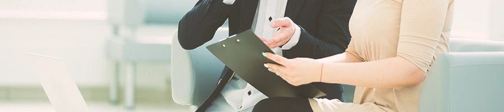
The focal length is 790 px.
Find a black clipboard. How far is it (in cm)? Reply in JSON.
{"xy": [255, 68], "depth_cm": 201.7}
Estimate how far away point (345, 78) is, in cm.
195.3
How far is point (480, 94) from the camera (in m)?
1.835
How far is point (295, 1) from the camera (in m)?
2.503
